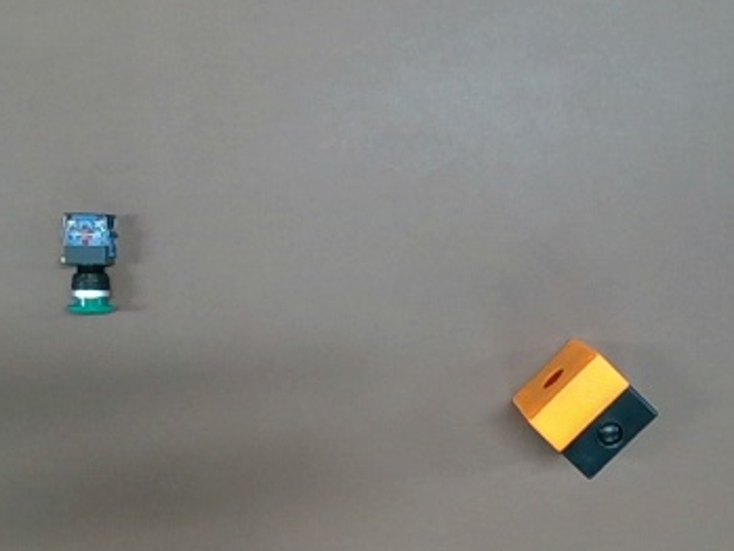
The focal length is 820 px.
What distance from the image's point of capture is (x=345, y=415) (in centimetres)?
67.0

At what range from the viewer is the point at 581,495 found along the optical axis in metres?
0.68

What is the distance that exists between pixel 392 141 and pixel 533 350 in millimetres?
203

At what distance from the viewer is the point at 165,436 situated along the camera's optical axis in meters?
0.67

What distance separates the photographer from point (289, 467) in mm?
674

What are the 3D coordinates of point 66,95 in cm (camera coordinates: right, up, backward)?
(-23.9, 14.2, -64.8)

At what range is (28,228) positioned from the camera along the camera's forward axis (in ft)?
2.15

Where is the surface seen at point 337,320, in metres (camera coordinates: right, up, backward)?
(-0.024, -0.037, -0.664)

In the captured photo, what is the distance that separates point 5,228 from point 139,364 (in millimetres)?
155

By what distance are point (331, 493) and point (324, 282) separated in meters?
0.18

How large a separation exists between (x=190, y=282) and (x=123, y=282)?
55mm

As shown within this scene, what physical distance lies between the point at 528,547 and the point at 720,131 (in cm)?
37.4

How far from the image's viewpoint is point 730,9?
642 mm

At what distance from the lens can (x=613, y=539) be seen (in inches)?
26.76

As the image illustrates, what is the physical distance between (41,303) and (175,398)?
13.4 centimetres

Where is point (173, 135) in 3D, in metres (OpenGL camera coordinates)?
(-0.154, 0.111, -0.650)

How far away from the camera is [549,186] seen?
2.147 ft

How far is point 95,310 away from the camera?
2.096ft
